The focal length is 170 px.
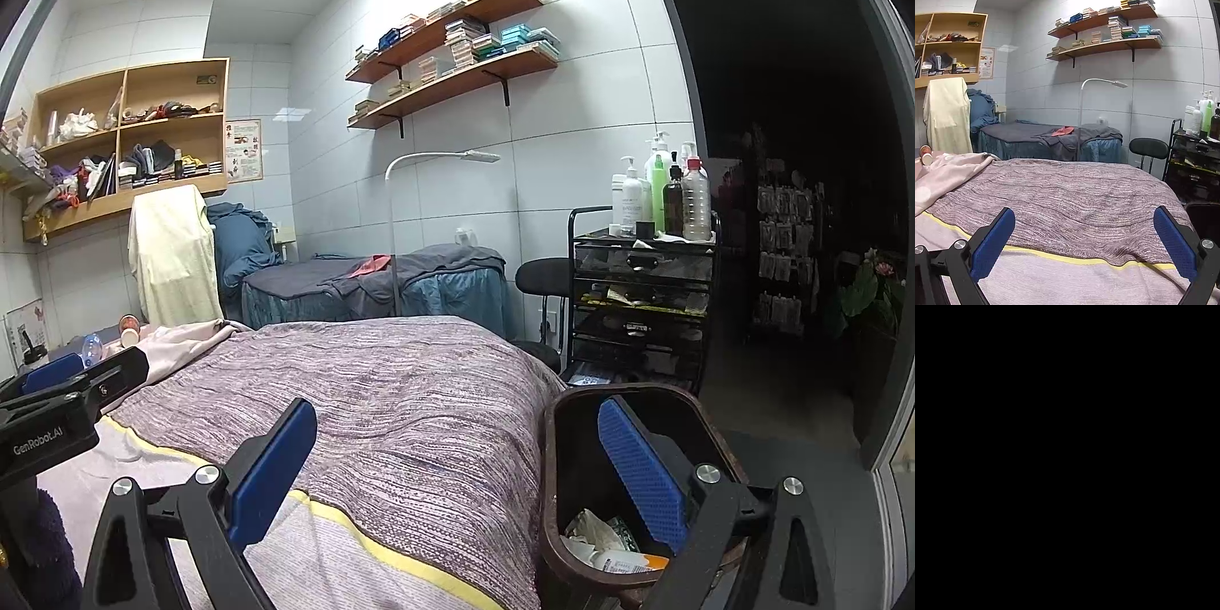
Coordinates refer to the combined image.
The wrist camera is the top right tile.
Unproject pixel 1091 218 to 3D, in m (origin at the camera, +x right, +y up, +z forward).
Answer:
(0.055, -0.155, 0.381)

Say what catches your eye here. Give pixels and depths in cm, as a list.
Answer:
- purple woven bedspread (1073, 195): 43.1 cm

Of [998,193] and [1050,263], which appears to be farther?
[998,193]

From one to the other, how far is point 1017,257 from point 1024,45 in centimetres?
288.4

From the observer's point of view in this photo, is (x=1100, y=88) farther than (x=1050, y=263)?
Yes

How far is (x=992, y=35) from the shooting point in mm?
2402

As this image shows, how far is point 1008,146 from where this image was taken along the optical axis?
4.662 feet

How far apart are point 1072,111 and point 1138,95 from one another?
77.0 cm

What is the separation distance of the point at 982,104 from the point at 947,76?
37.10 inches

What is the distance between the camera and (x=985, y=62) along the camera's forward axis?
8.148 feet

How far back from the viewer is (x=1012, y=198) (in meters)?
0.430

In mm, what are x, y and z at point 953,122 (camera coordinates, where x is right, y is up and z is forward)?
(-1037, 277, 1311)

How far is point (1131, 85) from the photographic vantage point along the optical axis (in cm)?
132.2

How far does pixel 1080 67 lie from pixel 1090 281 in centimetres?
182.9

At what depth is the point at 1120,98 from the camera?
143.0 cm

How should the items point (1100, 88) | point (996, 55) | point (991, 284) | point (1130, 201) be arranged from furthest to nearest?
point (996, 55) → point (1100, 88) → point (1130, 201) → point (991, 284)

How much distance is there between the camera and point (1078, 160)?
1027 mm

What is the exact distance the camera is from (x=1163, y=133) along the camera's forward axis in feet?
3.968
